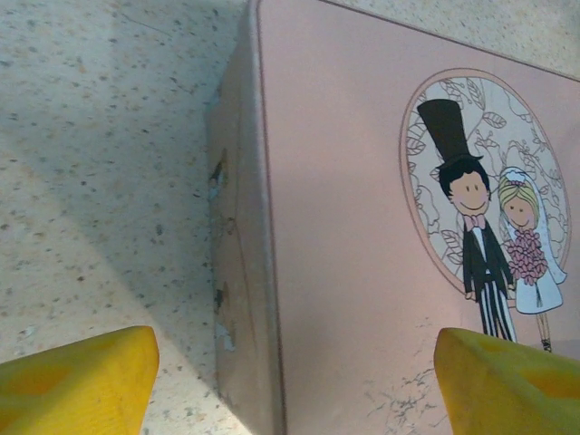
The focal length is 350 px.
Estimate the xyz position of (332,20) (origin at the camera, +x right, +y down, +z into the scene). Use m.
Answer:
(0.017, -0.079, 0.141)

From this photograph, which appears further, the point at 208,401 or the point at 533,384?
the point at 208,401

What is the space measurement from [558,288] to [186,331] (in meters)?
0.18

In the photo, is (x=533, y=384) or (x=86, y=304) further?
(x=86, y=304)

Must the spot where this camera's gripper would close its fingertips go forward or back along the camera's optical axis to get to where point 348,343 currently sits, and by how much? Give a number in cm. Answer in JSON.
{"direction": "forward", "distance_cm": 2.2}

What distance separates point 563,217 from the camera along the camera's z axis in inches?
7.21

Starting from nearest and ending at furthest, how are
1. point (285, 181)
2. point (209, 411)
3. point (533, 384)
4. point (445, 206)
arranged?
point (533, 384)
point (285, 181)
point (445, 206)
point (209, 411)

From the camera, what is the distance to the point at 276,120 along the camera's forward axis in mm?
121

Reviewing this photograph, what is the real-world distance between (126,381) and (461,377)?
0.08 m

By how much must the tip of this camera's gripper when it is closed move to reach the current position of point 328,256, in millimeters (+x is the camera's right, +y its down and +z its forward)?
(12, -21, 25)

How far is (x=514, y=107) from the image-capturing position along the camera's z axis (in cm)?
18.4

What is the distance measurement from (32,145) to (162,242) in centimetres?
7.4

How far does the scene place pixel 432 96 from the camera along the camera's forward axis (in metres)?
0.16

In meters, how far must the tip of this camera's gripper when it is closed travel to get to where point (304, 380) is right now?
0.02

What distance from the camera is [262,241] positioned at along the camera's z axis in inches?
4.44

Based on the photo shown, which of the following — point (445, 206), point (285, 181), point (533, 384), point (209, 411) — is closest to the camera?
point (533, 384)

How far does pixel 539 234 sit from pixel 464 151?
0.194 feet

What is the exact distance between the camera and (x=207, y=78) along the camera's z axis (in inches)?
8.19

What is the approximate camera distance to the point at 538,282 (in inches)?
6.44

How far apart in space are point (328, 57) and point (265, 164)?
5.4 centimetres

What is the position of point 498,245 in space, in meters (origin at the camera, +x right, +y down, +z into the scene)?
(0.094, 0.013, 0.157)

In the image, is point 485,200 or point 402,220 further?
point 485,200

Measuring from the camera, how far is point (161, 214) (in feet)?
0.60

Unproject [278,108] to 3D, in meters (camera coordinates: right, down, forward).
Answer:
(-0.004, -0.038, 0.122)

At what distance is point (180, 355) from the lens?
6.77 inches

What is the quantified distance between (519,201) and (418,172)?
0.07 metres

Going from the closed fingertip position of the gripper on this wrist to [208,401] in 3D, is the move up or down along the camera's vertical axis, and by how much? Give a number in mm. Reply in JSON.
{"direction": "down", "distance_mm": 57}
